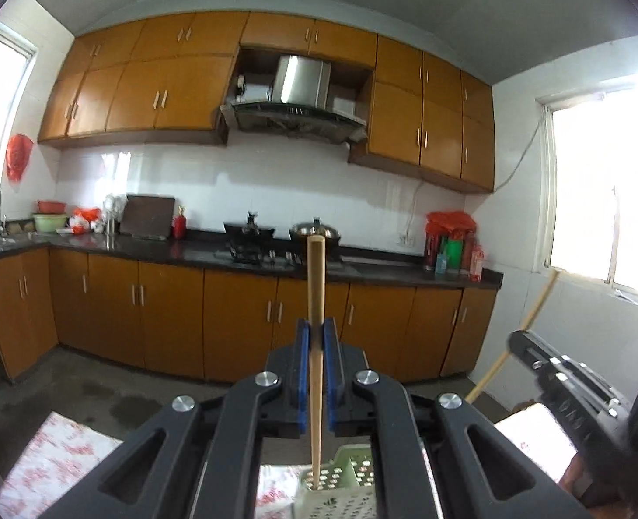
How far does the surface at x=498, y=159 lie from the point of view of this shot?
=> Approximately 5.6 feet.
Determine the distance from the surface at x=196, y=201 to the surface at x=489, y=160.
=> Approximately 7.4 feet.
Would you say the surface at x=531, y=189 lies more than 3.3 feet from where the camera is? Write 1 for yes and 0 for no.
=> 1
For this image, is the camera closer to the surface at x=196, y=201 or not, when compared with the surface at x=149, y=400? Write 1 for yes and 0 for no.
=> 0
